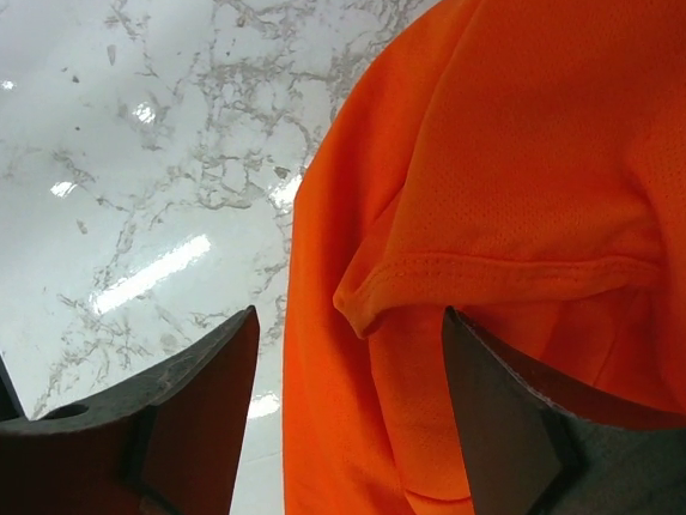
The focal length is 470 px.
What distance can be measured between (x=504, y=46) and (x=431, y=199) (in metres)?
0.05

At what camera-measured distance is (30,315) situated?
0.33 metres

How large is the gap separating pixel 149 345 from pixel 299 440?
11.3 centimetres

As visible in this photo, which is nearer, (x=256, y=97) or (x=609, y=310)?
(x=609, y=310)

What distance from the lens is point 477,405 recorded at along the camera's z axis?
0.365 ft

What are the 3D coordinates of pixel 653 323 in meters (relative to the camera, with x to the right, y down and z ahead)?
(0.098, 0.021, 0.144)

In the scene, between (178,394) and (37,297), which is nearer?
(178,394)

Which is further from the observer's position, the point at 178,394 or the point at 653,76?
the point at 653,76

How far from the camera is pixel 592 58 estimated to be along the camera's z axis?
121 mm

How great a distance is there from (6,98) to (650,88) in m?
0.36

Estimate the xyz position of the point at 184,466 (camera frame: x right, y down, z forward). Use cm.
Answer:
(-3.0, 3.9, 8.8)

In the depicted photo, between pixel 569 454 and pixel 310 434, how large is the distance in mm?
181

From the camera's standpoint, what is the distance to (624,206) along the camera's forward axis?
0.13m

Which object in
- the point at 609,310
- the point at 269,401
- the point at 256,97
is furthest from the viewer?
the point at 269,401

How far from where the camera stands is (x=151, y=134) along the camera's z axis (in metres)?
0.26

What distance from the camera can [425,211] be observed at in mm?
129

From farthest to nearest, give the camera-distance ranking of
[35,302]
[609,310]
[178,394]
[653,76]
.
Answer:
[35,302], [609,310], [653,76], [178,394]

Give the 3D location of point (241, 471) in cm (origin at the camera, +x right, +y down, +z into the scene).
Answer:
(-5.8, 12.2, 26.6)

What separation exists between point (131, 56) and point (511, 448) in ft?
0.87

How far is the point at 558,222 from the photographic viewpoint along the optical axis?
0.12m

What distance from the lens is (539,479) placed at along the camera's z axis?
7.4 cm

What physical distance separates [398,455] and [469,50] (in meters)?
0.14

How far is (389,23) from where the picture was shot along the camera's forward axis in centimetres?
19.3
